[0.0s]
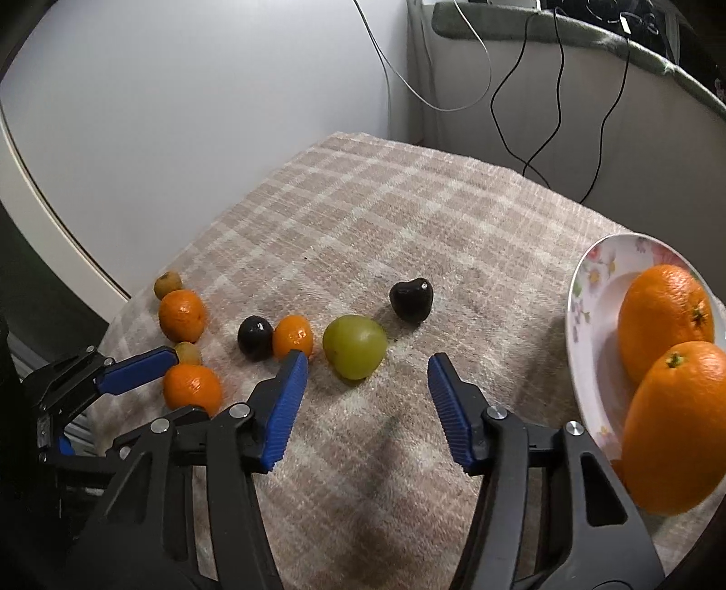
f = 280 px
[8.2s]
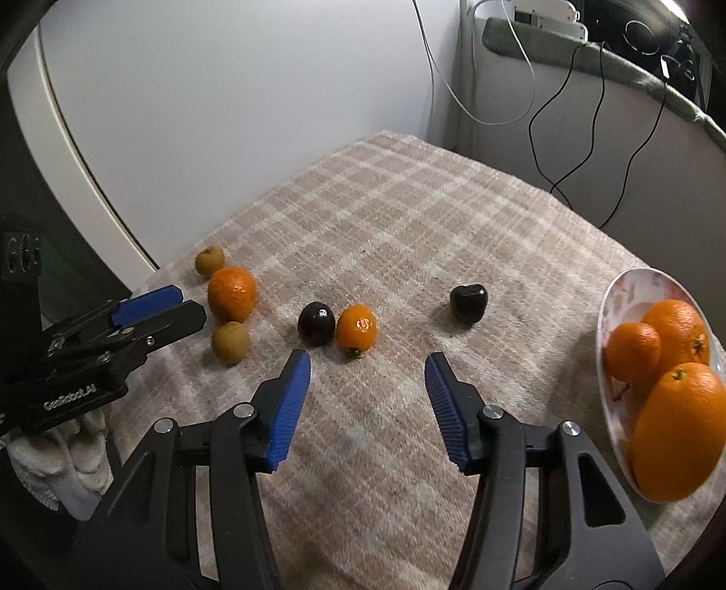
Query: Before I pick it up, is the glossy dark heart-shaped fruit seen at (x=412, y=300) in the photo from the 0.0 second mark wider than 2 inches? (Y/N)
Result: N.
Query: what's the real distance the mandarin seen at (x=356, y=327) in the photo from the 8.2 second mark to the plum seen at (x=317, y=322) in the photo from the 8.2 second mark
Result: The mandarin seen at (x=356, y=327) in the photo from the 8.2 second mark and the plum seen at (x=317, y=322) in the photo from the 8.2 second mark are 1.0 inches apart.
